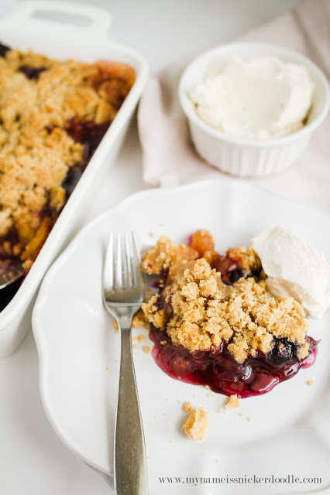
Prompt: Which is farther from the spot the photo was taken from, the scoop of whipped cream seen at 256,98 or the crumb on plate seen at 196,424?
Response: scoop of whipped cream

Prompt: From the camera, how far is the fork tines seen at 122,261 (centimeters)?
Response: 47.1

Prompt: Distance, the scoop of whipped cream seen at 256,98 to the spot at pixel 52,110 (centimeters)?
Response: 15.1

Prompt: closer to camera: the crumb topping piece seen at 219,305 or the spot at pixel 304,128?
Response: crumb topping piece seen at 219,305

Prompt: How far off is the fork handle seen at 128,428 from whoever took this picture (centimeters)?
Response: 39.6

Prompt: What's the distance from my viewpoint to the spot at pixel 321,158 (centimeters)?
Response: 55.1

